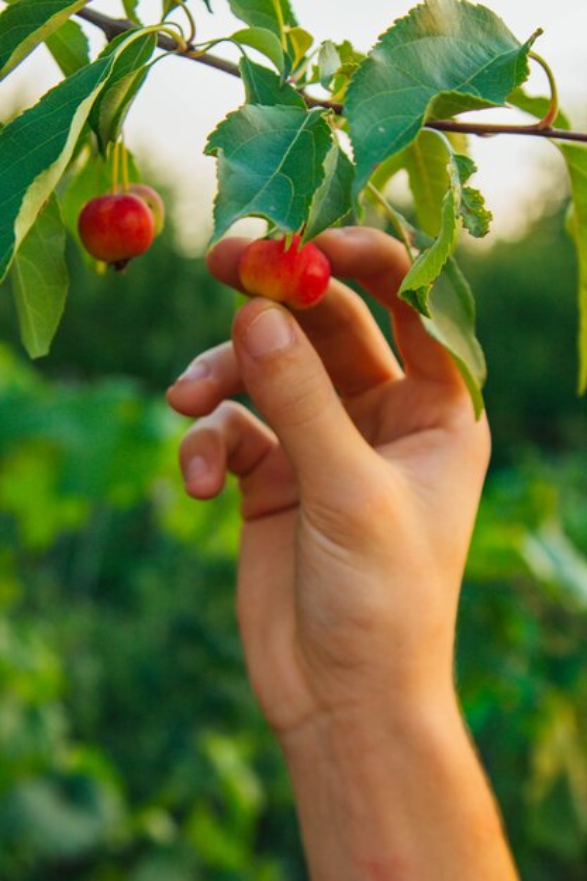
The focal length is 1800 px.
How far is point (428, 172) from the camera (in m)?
0.62
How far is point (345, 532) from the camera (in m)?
0.68
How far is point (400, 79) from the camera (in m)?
0.47
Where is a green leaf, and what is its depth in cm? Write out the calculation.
Position in the image: (446, 227)
Endpoints: (418, 310), (469, 158)
Apparent span = √((469 − 418)² + (310 − 158)²) = 160 px
True span ≈ 4.2 cm
Distance = focal length × true span / apparent span = 1800 × 4.2 / 160 = 47.2 cm
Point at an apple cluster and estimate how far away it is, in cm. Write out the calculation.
Position in the image: (121, 224)
Endpoints: (86, 248), (161, 199)
Apparent span = √((161 − 86)² + (248 − 199)²) = 90 px
True span ≈ 2.9 cm
Distance = focal length × true span / apparent span = 1800 × 2.9 / 90 = 58.0 cm
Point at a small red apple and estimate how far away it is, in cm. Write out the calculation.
Position in the image: (285, 272)
Endpoints: (240, 261), (328, 280)
Apparent span = √((328 − 240)² + (280 − 261)²) = 90 px
True span ≈ 3.0 cm
Distance = focal length × true span / apparent span = 1800 × 3.0 / 90 = 60.0 cm
